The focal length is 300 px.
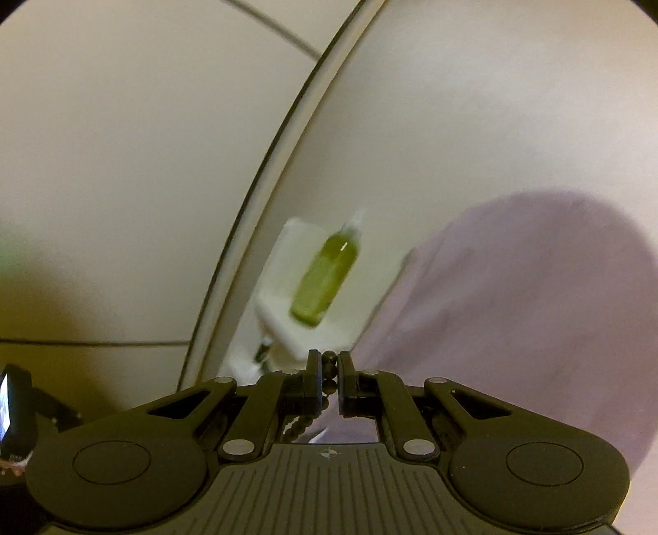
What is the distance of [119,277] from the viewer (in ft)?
1.487

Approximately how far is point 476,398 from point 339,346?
36.5cm

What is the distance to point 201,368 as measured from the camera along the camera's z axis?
26.90 inches

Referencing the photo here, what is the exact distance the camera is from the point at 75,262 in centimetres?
38.2

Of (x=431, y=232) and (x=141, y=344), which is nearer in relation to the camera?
(x=431, y=232)

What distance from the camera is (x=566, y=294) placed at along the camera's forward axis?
247 millimetres

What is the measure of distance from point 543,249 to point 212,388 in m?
0.329

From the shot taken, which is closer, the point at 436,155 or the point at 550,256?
the point at 550,256

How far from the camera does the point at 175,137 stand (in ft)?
1.301

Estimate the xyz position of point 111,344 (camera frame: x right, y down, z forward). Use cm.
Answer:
(-44.0, 12.0, 50.3)

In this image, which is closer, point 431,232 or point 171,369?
point 431,232

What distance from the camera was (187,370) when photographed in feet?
2.191

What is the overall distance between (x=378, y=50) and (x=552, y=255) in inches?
18.38

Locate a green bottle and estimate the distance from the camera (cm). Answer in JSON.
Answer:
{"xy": [325, 279], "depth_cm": 41.6}

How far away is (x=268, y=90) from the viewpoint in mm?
440

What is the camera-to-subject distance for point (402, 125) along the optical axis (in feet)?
1.360

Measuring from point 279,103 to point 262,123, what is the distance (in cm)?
4.9

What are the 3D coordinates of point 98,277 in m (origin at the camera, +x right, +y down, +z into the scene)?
(-0.398, -0.014, 0.425)
